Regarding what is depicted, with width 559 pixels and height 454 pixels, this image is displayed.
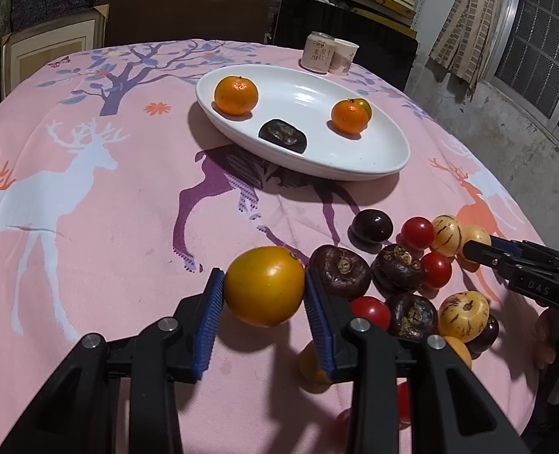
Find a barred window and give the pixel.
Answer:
(554, 51)

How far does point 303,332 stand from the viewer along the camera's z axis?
14.2 centimetres

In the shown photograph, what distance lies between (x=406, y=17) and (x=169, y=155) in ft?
6.211

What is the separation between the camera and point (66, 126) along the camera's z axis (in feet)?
0.653

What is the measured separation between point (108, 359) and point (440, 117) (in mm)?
1889

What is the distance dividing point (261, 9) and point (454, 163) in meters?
1.234

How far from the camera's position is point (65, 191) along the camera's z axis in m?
0.151

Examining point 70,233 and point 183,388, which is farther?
point 70,233

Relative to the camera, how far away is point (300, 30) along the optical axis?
1062mm

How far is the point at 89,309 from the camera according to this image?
10.9 cm

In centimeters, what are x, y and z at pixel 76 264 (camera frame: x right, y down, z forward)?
(-12.3, 2.5, 12.2)

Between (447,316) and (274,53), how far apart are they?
2.052ft

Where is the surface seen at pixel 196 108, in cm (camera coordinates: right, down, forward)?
(-9.6, -13.8, 26.9)

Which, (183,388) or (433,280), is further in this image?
(433,280)

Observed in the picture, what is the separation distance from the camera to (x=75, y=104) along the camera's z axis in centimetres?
23.1

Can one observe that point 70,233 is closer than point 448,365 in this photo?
No

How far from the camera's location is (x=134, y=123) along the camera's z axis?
0.752 ft

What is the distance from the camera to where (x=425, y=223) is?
0.647 feet

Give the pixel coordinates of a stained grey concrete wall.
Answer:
(477, 119)
